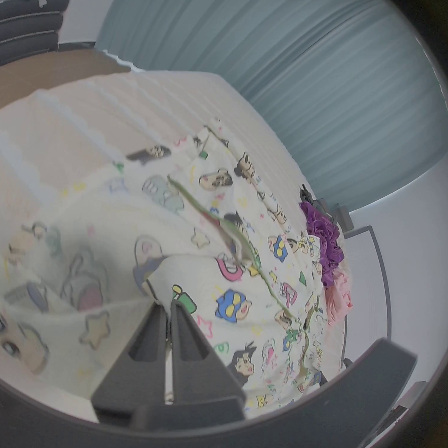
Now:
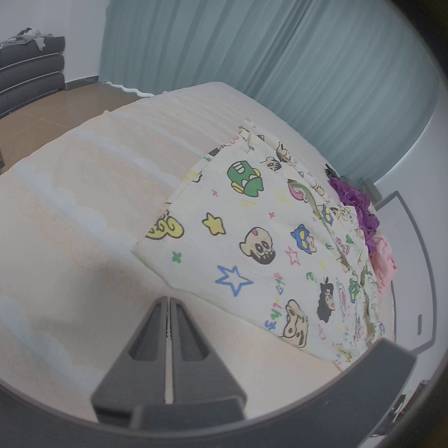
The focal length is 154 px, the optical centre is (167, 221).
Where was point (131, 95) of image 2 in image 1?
[123, 68]
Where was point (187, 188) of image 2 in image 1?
[60, 208]
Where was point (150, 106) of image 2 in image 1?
[92, 86]
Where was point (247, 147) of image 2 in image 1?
[196, 153]
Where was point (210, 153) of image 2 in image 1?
[131, 156]
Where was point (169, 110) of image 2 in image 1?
[113, 94]
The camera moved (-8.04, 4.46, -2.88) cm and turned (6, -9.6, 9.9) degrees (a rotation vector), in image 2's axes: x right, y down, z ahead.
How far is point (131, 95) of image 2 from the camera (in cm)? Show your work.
Match in image 1: (123, 68)
Lens distortion: too large to triangulate
Depth by eye: about 131.2 cm
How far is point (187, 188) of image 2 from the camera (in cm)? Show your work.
Match in image 1: (60, 208)
Lens distortion: too large to triangulate
Depth by eye: about 14.1 cm
